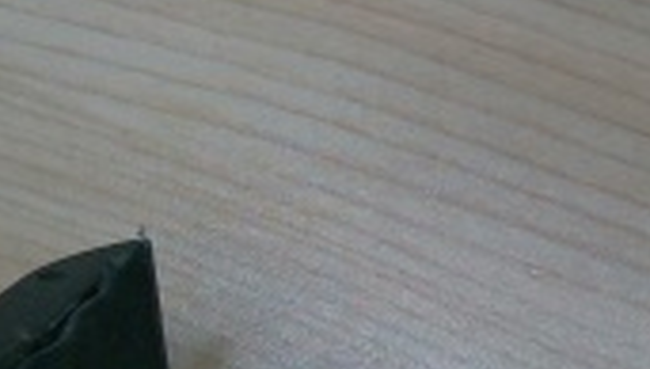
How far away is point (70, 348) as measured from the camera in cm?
7.2

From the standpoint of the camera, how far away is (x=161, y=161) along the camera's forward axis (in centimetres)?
11.8

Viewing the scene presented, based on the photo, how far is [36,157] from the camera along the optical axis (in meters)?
0.123

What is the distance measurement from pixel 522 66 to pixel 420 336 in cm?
4.2

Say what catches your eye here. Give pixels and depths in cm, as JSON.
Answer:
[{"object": "tabletop", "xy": [541, 47], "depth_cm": 11.7}]

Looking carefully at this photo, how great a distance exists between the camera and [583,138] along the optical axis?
0.108 meters

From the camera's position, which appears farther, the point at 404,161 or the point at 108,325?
the point at 404,161

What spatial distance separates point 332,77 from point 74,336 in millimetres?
59

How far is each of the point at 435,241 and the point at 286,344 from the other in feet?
0.073

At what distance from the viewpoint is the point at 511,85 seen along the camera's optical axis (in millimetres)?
114

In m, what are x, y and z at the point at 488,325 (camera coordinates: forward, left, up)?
(0.098, -0.020, -0.017)

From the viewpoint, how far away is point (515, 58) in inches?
4.58

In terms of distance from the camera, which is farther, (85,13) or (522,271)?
(85,13)

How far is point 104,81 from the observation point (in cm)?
12.7

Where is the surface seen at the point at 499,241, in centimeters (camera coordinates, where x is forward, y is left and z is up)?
(10.3, -2.2, -0.7)

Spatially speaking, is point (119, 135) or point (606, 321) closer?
point (606, 321)

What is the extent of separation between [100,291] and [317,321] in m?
0.032

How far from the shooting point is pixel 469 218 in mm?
105
